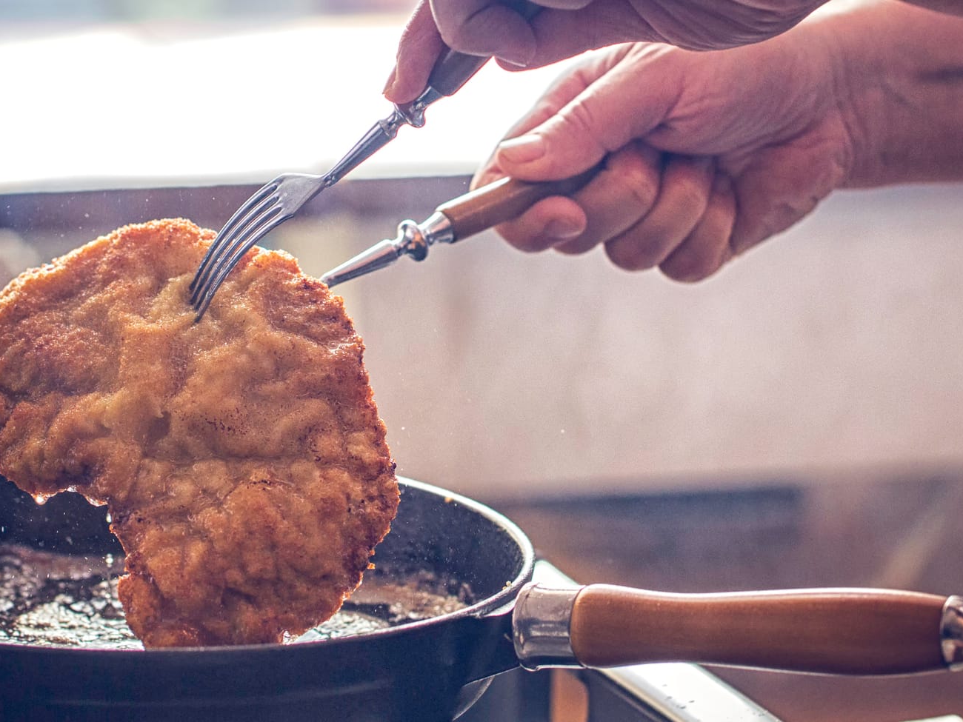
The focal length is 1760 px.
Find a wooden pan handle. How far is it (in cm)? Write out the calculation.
Position in the image: (761, 629)
Edge pixels: (570, 626), (938, 634)
Span in pixels = sqrt((938 - 570)^2 + (634 - 626)^2) = 368 px
Real span ≈ 11.8 cm
Distance = focal length * real span / span in pixels = 1760 * 11.8 / 368 = 56.4 cm
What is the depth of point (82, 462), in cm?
63.2
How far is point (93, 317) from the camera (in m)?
0.658
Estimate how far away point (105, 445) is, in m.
0.631
